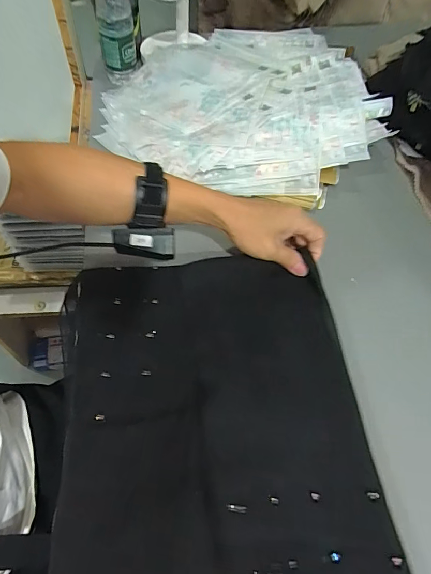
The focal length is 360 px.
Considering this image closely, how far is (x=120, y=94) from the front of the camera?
0.685 metres

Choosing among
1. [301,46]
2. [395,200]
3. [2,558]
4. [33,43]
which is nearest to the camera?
[2,558]

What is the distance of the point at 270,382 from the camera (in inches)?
14.88

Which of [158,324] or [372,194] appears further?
[372,194]

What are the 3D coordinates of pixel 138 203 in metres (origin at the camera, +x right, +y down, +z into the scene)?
(-0.087, -0.085, 0.391)

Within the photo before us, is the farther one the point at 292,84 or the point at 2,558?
the point at 292,84

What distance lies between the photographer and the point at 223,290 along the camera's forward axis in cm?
43.8

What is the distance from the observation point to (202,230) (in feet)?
1.699

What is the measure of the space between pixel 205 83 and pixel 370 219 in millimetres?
355

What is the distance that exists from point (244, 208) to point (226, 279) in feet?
0.280

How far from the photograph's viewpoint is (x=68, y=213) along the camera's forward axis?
0.386m

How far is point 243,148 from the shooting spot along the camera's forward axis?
54.8 cm

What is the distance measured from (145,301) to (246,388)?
166 mm

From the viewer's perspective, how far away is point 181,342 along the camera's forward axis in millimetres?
411

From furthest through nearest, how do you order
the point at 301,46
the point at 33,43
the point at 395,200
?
the point at 301,46, the point at 33,43, the point at 395,200

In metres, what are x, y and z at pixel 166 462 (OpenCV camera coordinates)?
(-0.051, 0.176, 0.330)

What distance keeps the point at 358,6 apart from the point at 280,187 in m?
0.564

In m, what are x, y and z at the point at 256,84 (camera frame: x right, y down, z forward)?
(0.059, -0.319, 0.625)

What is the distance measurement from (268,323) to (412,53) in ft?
1.793

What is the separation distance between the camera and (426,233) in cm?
54.4

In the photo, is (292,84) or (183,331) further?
(292,84)

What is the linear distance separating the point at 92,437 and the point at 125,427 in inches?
1.43

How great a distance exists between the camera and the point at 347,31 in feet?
2.857
